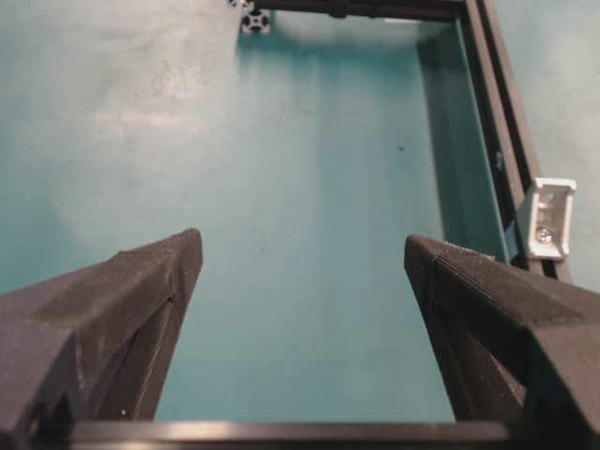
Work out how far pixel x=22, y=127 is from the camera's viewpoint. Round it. roughly 38 cm
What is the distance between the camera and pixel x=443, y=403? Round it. roughly 28 cm
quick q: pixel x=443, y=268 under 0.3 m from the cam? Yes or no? yes
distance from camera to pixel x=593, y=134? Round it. roughly 39 cm
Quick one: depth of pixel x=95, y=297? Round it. roughly 11 cm
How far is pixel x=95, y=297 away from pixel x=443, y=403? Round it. roughly 21 cm
